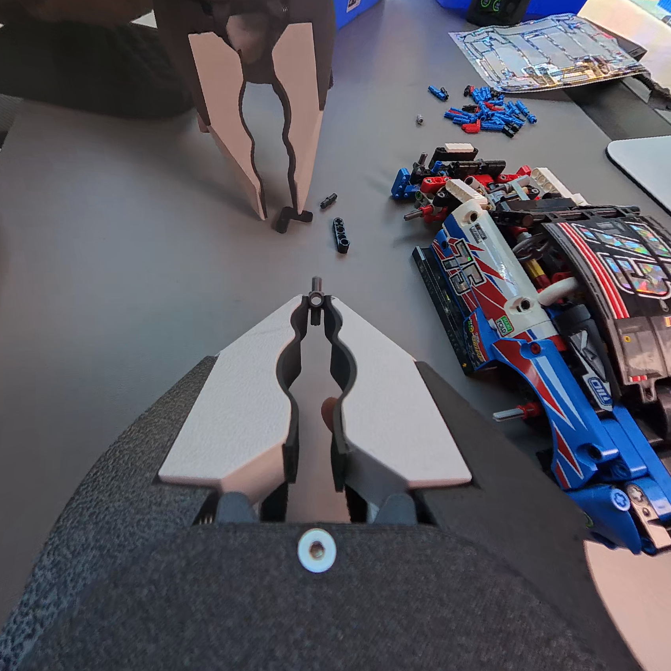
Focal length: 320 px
Q1. is the point at 407,66 closer than 18 cm to the camera
A. Yes
B. No
A1. B. No

Q2. Between the small dark connector located at 316,300 and the point at 244,415, what's the distance?
A. 3.6 cm
B. 7.2 cm
A2. B. 7.2 cm

Q3. What distance separates the small dark connector located at 316,300 from the camera?
A. 6.9 cm
B. 13.8 cm
A3. B. 13.8 cm

